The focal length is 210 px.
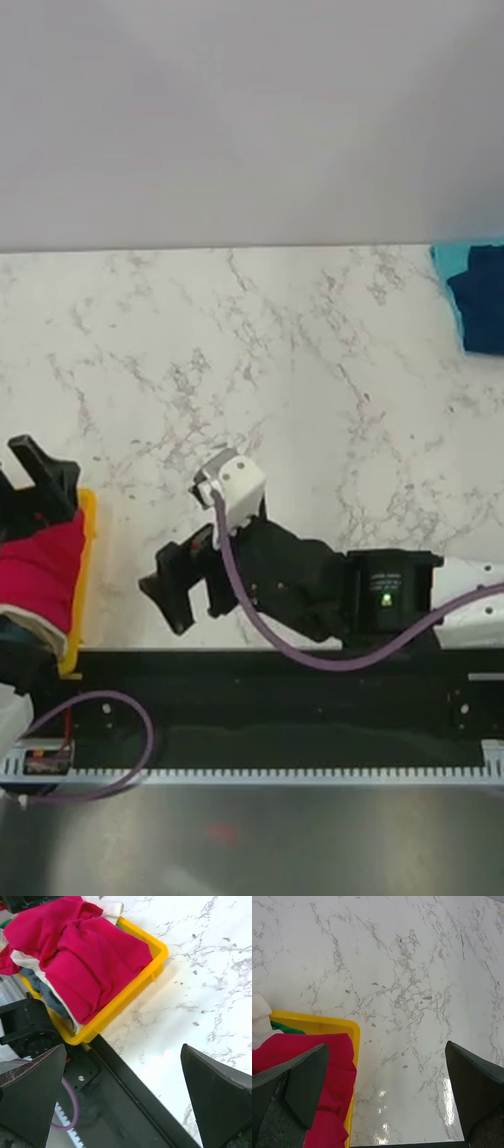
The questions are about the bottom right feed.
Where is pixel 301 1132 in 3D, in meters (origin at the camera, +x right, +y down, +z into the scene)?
(-0.039, 0.057, 0.107)

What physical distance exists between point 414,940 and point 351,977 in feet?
0.65

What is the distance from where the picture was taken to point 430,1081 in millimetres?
415

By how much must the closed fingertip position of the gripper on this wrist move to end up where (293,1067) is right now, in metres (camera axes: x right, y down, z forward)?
(-0.046, 0.003, -0.049)

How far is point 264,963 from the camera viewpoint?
0.39 meters

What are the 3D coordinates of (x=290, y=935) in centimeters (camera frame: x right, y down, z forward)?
(-17.5, -17.3, 41.9)

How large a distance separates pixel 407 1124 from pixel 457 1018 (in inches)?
10.19

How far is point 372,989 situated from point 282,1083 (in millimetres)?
363

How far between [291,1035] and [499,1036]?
481 millimetres

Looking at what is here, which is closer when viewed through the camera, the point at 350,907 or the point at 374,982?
the point at 374,982

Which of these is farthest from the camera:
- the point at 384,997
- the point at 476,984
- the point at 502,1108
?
the point at 476,984

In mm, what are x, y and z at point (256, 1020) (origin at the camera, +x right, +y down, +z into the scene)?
(-162, -2, 281)

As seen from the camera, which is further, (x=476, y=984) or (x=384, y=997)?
(x=476, y=984)

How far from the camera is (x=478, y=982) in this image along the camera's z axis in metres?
0.53

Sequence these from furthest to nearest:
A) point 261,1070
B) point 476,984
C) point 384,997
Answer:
point 476,984
point 384,997
point 261,1070

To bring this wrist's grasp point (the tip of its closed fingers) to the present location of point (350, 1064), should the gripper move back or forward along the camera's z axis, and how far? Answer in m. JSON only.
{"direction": "forward", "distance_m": 0.152}

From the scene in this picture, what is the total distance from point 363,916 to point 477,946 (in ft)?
1.08

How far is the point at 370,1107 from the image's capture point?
1.213ft

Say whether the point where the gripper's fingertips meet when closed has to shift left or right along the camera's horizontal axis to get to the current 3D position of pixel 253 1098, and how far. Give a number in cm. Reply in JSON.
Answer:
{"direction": "left", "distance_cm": 4.8}

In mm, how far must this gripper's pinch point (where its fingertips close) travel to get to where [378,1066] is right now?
254

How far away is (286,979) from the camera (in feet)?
1.29

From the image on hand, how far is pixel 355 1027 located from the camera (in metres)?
0.34

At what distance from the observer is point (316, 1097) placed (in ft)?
0.42

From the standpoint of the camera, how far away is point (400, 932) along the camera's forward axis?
50.2 centimetres

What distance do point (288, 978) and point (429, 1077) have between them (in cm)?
33.7

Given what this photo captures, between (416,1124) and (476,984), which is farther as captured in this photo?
(476,984)

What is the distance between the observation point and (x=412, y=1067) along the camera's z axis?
412 mm
